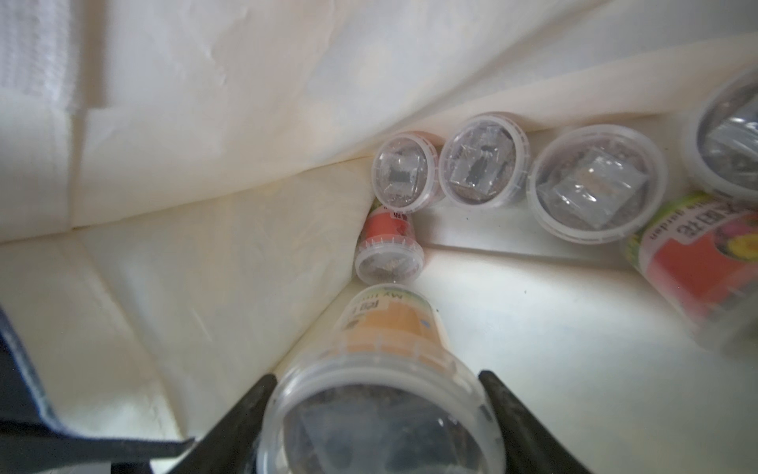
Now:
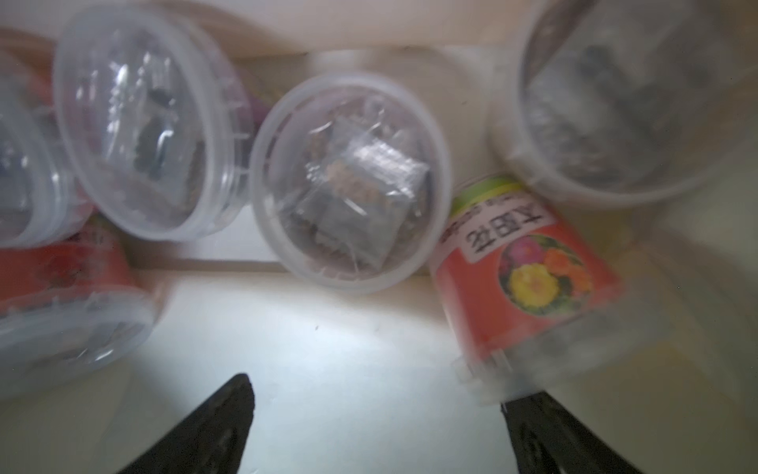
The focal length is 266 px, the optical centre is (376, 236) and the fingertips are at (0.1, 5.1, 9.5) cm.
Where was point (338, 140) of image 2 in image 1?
[587, 159]
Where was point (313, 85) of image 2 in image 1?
[579, 131]
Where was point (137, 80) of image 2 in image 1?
[476, 144]
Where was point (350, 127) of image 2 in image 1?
[598, 152]
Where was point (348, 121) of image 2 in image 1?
[597, 149]
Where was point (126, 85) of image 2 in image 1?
[472, 149]
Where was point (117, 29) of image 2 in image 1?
[471, 126]
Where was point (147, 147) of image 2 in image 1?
[474, 170]
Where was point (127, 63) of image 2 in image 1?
[473, 138]
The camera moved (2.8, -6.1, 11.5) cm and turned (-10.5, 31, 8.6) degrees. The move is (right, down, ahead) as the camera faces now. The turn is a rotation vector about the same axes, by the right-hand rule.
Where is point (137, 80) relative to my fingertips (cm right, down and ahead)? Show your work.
Match in image 1: (476, 144)
Lens distortion: small
Without the rotation = (476, 144) rotated by (10.5, -31, -8.6) degrees = (310, 85)
Shift in x = 310 - 137 = 173 px
Pixels from centre = 310 - 376 = -66 px
Depth = (focal length × move right - pixels from centre × move ahead) / shift = (266 × 2.8 - (-66) × 11.5) / 173 = (744.8 - (-759)) / 173 = 1503.8 / 173 = 8.7 cm
Right of the camera ≈ -7.9 cm
Down from the camera ≈ -4.8 cm
From the fingertips = (right, down, depth) - fingertips = (-7.9, -4.8, 8.7) - (0.1, 5.1, 9.5) = (-8.0, -9.9, -0.8) cm
Is that point where the fingertips would close? no
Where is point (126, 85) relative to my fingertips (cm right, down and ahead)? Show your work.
Match in image 1: (472, 149)
Lens distortion: small
Without the rotation = (472, 149) rotated by (10.5, -31, -8.6) degrees = (307, 91)
Shift in x = 307 - 126 = 181 px
Pixels from centre = 307 - 376 = -69 px
Depth = (focal length × move right - pixels from centre × move ahead) / shift = (266 × 2.8 - (-69) × 11.5) / 181 = (744.8 - (-793.5)) / 181 = 1538.3 / 181 = 8.5 cm
Right of the camera ≈ -8.1 cm
Down from the camera ≈ -4.5 cm
From the fingertips = (right, down, depth) - fingertips = (-8.1, -4.5, 8.5) - (0.1, 5.1, 9.5) = (-8.2, -9.6, -1.0) cm
Is that point where the fingertips would close? no
